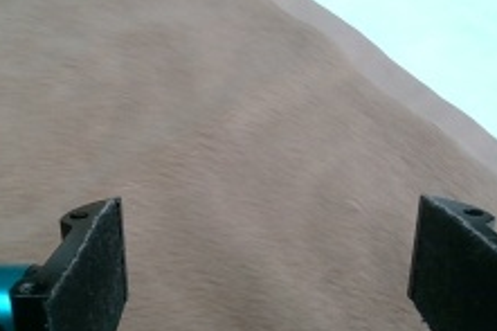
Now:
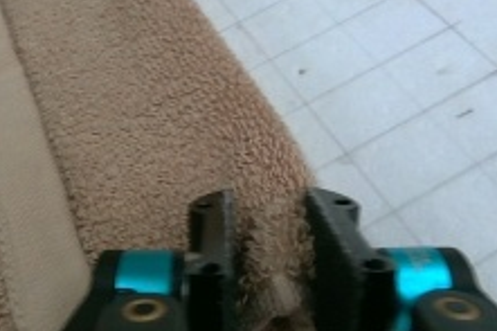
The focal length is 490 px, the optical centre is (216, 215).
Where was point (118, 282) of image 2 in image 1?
on the gripper
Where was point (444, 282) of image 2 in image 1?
on the gripper
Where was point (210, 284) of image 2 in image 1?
on the gripper
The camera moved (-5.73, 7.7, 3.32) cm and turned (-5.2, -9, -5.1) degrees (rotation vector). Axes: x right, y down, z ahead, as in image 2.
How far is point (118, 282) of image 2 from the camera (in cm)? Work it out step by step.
Same point in image 1: it moves with the camera, so can't triangulate
Estimated depth: about 8.0 cm
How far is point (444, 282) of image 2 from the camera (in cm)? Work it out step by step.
Same point in image 1: it moves with the camera, so can't triangulate
Estimated depth: about 7.5 cm
